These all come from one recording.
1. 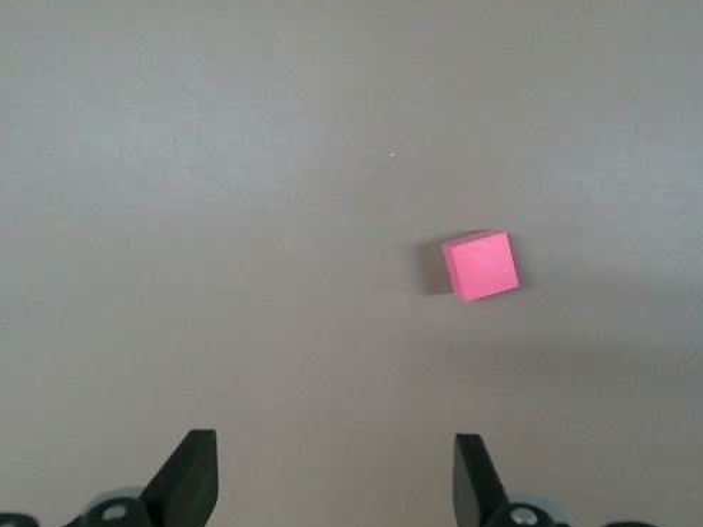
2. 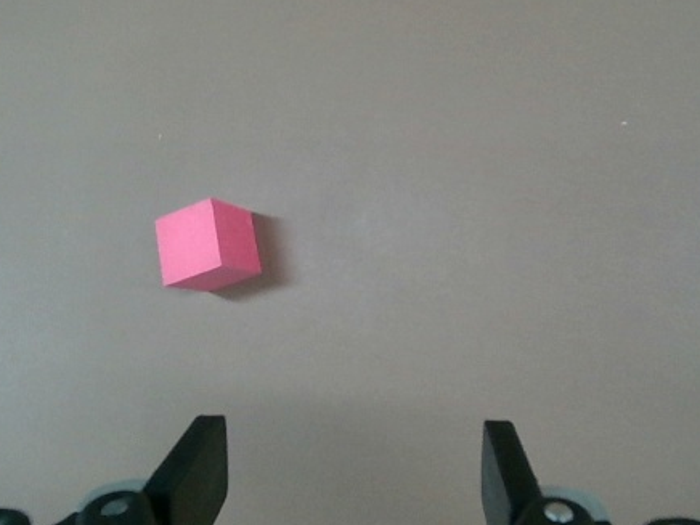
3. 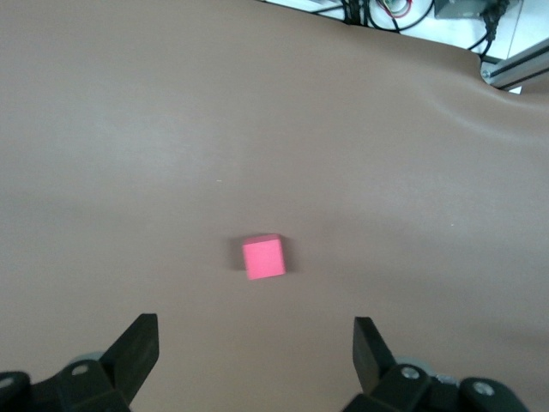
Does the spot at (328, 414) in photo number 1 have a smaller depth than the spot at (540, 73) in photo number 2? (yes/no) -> no
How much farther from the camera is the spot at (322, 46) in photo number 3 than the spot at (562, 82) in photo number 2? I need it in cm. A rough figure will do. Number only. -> 12
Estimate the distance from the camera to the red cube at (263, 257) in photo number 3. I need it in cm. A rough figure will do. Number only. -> 55
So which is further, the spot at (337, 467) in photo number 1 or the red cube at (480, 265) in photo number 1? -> spot at (337, 467) in photo number 1
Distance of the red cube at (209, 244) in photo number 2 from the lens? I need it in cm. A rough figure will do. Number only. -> 51
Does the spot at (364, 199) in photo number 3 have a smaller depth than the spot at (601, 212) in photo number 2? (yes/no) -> no
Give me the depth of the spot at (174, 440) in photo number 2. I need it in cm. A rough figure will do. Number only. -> 57
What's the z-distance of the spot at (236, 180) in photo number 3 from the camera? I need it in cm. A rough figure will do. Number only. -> 59
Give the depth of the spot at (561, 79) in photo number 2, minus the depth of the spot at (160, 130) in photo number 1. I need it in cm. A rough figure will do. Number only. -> -16
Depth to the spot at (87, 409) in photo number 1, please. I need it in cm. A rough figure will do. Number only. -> 65
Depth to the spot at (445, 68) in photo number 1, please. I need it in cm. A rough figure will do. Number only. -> 61
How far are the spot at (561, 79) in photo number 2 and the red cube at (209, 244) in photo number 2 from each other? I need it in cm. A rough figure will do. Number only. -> 31
